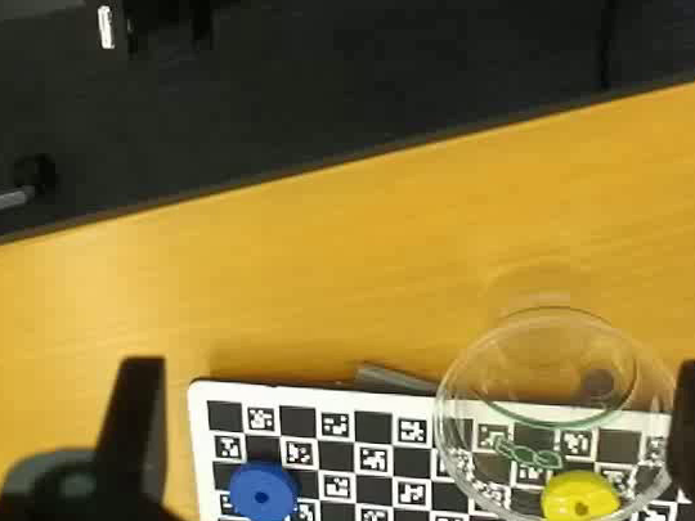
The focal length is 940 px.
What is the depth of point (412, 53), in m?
1.511
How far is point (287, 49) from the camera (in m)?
1.559
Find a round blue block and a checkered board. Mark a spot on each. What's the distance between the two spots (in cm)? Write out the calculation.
Round blue block: pixel (263, 494), depth ≈ 52.1 cm
Checkered board: pixel (376, 512), depth ≈ 51.4 cm
Difference in the image plane ≈ 6.2 cm
Depth difference = 52.1 - 51.4 = 0.7 cm
Straight-line distance = sqrt(difference in the image plane^2 + depth difference^2) = sqrt(6.2^2 + 0.7^2) = 6.2 cm
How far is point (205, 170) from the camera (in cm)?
166.7
